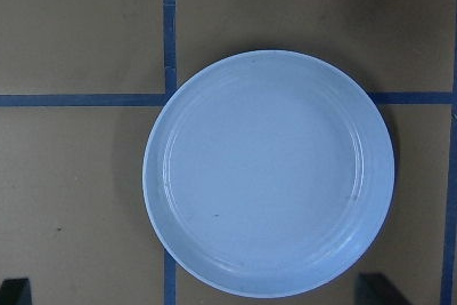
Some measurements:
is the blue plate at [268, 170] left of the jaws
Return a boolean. False
